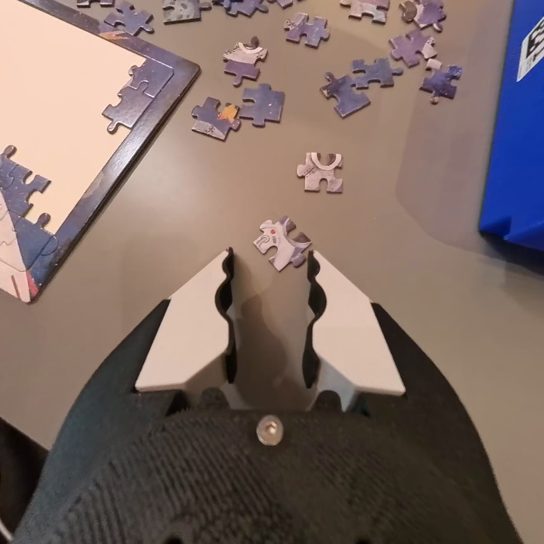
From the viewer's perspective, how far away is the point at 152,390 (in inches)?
2.41

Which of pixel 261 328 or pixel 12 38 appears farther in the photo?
pixel 12 38

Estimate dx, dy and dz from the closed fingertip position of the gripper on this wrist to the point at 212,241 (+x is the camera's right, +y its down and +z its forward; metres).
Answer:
(-0.041, -0.007, 0.005)

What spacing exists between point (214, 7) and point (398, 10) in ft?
0.527

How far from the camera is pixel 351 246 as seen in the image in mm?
158

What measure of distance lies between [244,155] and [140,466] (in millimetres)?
179

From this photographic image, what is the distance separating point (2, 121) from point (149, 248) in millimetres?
158

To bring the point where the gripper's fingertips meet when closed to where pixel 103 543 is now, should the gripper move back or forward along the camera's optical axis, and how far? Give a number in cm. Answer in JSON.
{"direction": "back", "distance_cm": 11.6}

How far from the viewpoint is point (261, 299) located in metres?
0.151

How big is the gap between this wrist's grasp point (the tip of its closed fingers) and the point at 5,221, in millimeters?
187

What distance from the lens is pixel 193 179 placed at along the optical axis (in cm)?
16.7

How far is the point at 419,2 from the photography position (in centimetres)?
19.9

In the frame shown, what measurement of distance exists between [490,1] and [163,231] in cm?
34.2

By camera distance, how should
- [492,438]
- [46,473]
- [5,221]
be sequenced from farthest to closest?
[5,221]
[492,438]
[46,473]

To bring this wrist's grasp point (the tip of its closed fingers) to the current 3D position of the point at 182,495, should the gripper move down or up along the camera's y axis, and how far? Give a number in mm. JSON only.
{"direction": "down", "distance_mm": 55}

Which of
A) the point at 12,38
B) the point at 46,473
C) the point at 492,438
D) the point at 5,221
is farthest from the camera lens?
the point at 12,38

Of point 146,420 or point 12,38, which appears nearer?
point 146,420

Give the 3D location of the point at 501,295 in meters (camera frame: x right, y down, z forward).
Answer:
(0.152, 0.015, 0.151)

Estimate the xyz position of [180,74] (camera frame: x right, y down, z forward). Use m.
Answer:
(-0.073, -0.159, 0.183)

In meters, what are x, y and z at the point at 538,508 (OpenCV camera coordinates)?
(0.149, 0.133, 0.128)

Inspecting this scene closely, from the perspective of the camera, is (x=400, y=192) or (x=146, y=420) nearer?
(x=146, y=420)

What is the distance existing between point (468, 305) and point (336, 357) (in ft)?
0.445

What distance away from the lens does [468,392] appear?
0.459 feet

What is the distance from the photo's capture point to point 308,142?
174mm

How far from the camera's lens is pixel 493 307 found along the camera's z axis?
150mm

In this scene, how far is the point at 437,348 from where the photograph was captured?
0.145 metres

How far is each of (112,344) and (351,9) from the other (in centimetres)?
32.4
